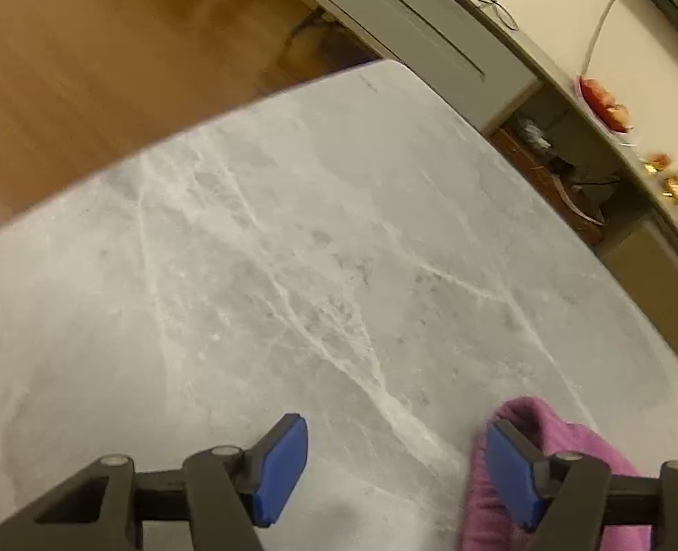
Q1. Tell me the distance from the viewpoint to the spot at (475, 231).
A1. 0.331 m

Q2. The spot at (475, 501) or the spot at (97, 107): which one is farther away from the camera?
A2. the spot at (97, 107)

Q3. The spot at (156, 32) is further than the spot at (334, 306) by how much?
A3. 0.836 m

Q4. What distance separates the spot at (304, 191) from the camera?
A4. 0.240 m

